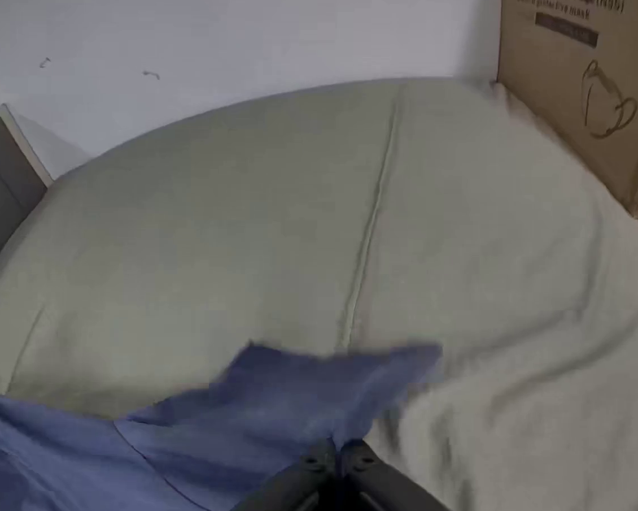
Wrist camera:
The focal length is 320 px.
point (282, 490) depth: 6.6 centimetres
point (99, 170) depth: 75.6 centimetres
point (447, 229) depth: 33.7 centimetres
point (152, 134) depth: 82.7 centimetres
point (545, 484) depth: 14.8 centimetres
point (490, 155) depth: 43.5 centimetres
depth to point (312, 202): 41.0 centimetres
